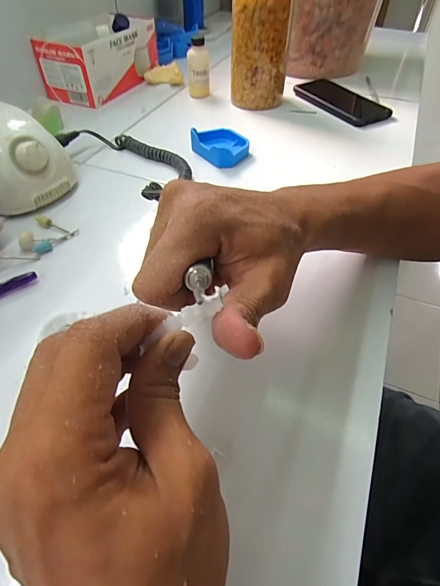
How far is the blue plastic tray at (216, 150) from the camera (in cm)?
48.2
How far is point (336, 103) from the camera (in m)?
0.592
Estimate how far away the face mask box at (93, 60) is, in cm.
62.9
